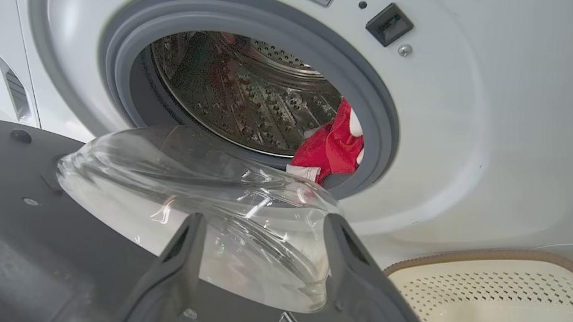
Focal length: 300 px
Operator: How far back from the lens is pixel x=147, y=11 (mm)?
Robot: 245
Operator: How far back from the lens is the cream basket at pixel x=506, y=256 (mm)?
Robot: 392
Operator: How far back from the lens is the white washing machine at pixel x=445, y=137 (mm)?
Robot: 288
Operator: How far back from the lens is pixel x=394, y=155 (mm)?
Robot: 331
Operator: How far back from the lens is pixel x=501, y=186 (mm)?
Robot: 297
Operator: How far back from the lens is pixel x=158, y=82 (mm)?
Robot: 427
